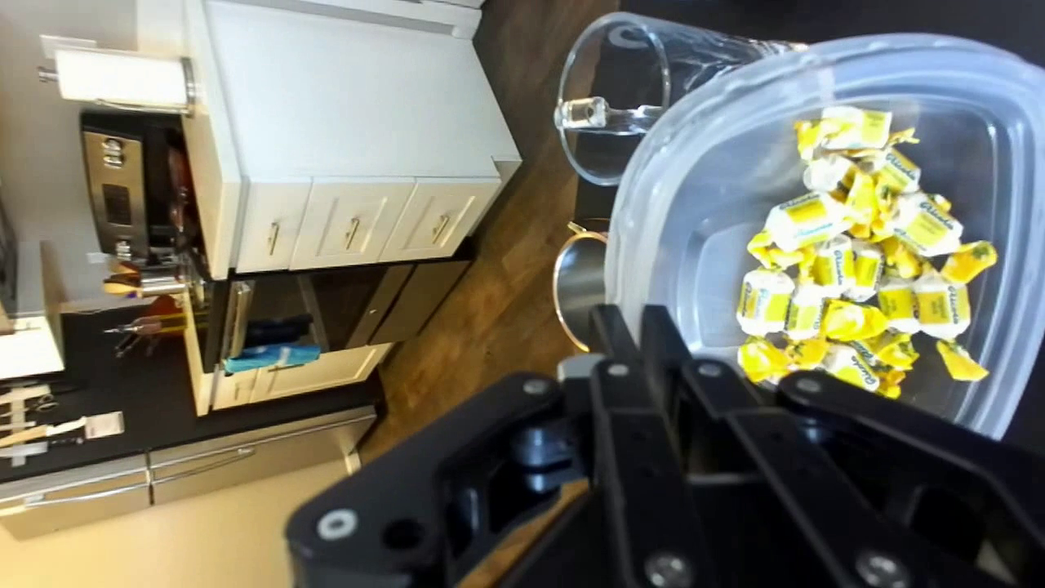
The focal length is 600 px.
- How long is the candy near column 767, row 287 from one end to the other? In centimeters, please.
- 2.0cm
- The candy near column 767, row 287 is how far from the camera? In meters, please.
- 0.178m
